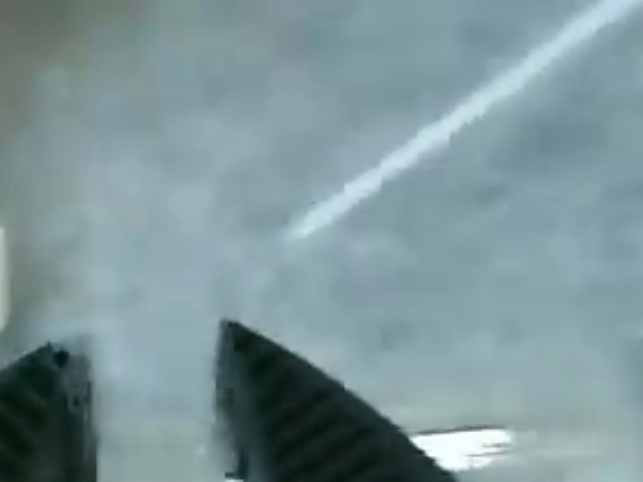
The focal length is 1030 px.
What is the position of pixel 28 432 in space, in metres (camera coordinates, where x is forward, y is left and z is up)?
(0.109, 0.031, -0.021)

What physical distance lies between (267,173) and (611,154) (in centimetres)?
5.3

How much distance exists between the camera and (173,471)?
18.3cm

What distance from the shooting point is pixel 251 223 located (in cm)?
17.3

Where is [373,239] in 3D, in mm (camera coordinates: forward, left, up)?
(173, -8, 0)

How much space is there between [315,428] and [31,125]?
3.31 inches

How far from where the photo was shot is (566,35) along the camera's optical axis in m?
0.17

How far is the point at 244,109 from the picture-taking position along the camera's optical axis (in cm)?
16.9

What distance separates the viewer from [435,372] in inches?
7.01

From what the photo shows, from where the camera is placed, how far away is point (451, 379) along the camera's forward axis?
0.585ft

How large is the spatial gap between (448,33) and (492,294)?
0.140 ft

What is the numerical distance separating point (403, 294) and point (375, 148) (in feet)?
0.08

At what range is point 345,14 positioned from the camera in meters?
0.17

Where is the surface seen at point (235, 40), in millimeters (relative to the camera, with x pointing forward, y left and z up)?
(167, 14, 33)

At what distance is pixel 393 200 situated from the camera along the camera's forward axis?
0.17 meters

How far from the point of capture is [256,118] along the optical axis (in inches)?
6.67
